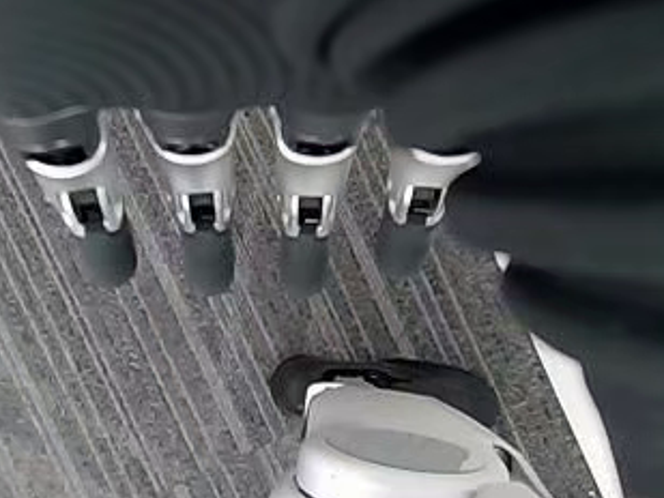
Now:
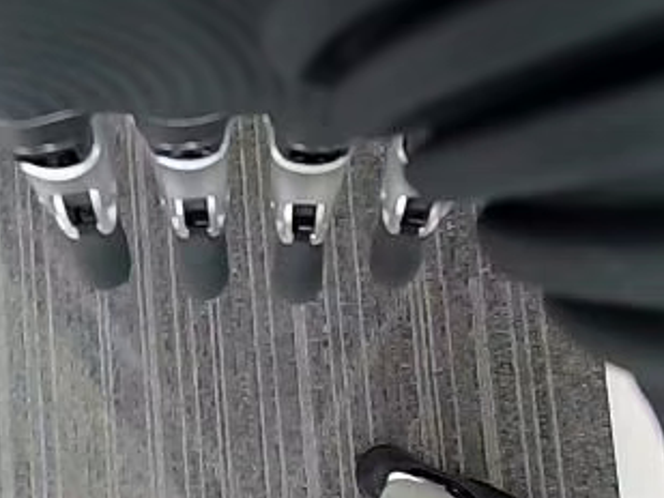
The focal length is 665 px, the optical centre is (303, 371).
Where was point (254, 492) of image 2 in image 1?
[178, 455]
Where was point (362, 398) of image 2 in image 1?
[251, 319]
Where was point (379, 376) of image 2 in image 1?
[260, 291]
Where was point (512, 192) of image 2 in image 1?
on the gripper
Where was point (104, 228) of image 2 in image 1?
on the gripper
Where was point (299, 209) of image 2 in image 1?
on the gripper
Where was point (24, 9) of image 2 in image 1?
on the gripper
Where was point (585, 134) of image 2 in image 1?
on the gripper
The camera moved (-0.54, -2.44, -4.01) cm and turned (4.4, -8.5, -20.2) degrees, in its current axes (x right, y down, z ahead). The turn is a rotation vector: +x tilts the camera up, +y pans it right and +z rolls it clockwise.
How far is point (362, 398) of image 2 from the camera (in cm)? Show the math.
Same point in image 1: (251, 319)
Lens distortion: small
With the camera's turn undone = (251, 319) rotated by (-4.4, 8.5, 20.2) degrees = (360, 372)
Disparity in y = 372 - 398 = -26 px
Pixels from centre = 372 - 371 = 1 px
Depth = (focal length · move down - pixels from centre · move ahead) / disparity = (665 · (-2.44) - 1 · (-4.01)) / (-26) = (-1622.6 - (-4.01)) / (-26) = -1618.59 / (-26) = 62.3 cm
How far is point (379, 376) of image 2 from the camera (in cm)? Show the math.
Same point in image 1: (260, 291)
Lens distortion: small
With the camera's turn undone = (260, 291) rotated by (-4.4, 8.5, 20.2) degrees = (378, 349)
Disparity in y = 349 - 376 = -27 px
Pixels from centre = 349 - 371 = -22 px
Depth = (focal length · move down - pixels from centre · move ahead) / disparity = (665 · (-2.44) - (-22) · (-4.01)) / (-27) = (-1622.6 - 88.22) / (-27) = -1710.82 / (-27) = 63.4 cm
